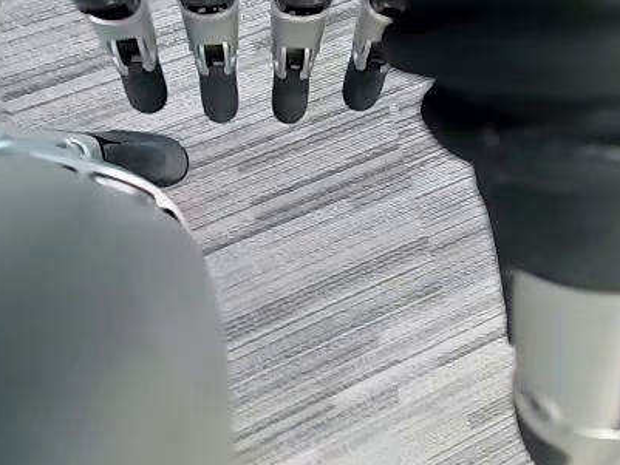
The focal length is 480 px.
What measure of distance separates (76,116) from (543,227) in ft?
1.946

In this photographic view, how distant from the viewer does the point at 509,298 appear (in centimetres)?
8.8

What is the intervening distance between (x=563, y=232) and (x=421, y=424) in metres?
0.741

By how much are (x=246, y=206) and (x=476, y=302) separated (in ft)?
1.232

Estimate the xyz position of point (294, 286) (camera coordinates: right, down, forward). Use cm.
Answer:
(-2.2, 7.4, 66.4)

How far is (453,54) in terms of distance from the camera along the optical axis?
6.7cm

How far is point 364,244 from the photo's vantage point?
0.679 metres

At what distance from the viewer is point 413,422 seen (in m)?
0.745

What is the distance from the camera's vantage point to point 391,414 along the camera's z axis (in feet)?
2.406

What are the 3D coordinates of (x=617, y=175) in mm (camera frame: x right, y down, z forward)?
(40, -8, 66)

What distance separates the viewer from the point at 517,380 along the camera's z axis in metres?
0.098

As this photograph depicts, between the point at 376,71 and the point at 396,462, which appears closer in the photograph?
the point at 376,71

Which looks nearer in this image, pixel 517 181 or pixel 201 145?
pixel 517 181

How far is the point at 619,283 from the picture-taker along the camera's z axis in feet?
0.258

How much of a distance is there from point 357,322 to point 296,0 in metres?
0.598

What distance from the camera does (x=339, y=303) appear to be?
0.685m

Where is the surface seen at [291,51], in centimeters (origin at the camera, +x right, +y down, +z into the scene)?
(-0.7, -6.8, 17.9)

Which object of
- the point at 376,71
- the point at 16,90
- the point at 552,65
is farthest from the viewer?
the point at 16,90

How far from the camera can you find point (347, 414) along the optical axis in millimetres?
714

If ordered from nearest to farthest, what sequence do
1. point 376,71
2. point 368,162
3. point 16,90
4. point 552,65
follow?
point 552,65, point 376,71, point 16,90, point 368,162

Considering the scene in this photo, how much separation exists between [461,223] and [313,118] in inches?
10.44

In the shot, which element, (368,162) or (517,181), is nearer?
(517,181)

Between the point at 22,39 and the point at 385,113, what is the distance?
0.448 m
